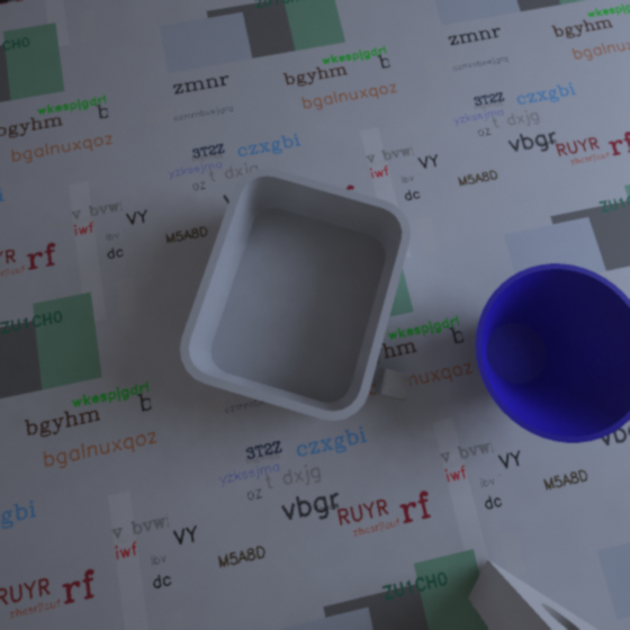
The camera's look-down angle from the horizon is 82°.
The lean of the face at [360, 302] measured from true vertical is 90°.
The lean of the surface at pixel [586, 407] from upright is 29°.
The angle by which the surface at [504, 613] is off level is 90°.
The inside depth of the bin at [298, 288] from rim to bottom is 0.056 m.
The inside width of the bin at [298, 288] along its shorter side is 0.125 m.
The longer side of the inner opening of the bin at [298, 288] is 0.154 m.
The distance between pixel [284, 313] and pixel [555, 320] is 0.228 m.
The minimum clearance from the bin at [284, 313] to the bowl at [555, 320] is 0.061 m.
